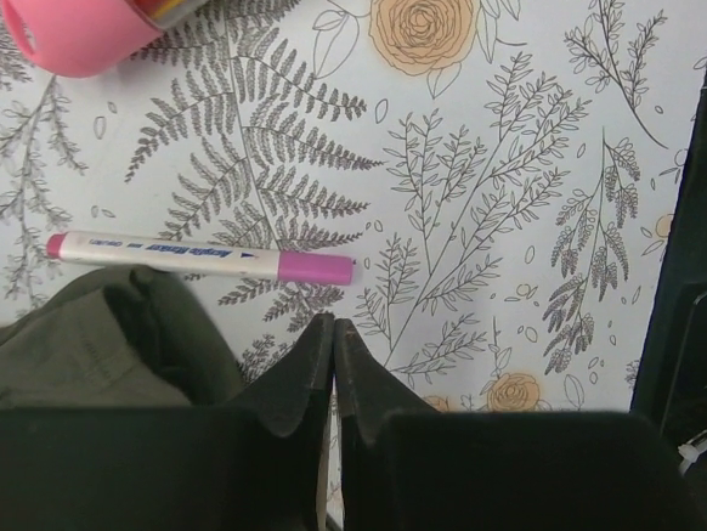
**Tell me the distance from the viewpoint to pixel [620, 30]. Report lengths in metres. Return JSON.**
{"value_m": 0.183}

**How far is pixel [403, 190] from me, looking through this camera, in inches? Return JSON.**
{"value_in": 7.7}

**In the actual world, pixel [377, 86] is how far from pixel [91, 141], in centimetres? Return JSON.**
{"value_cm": 11.3}

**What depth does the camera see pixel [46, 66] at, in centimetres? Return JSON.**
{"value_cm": 14.6}

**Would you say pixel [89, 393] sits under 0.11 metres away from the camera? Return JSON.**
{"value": false}

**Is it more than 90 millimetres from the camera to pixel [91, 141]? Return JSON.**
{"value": true}

